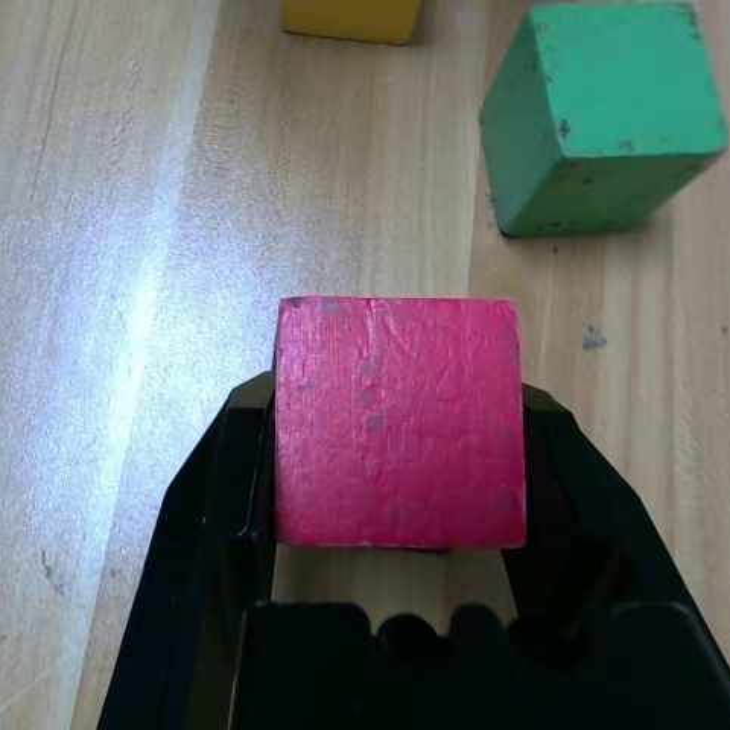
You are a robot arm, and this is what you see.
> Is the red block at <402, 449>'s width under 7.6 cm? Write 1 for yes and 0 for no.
1
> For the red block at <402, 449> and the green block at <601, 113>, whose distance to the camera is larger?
It would be the green block.
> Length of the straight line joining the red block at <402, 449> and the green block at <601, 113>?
~8.9 cm
